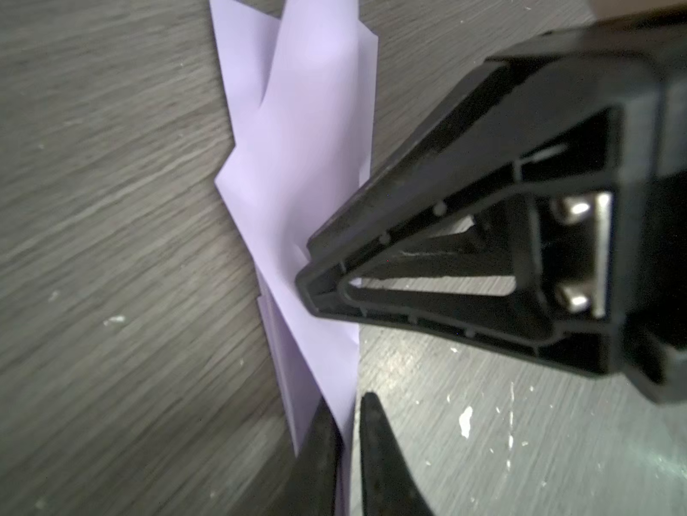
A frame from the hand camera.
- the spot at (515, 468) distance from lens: 13 centimetres.
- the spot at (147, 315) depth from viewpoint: 8 centimetres.
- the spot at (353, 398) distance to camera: 10 centimetres.
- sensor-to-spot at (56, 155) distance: 8 centimetres.
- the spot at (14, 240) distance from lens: 7 centimetres.
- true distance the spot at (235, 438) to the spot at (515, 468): 12 centimetres.
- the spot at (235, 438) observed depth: 9 centimetres.
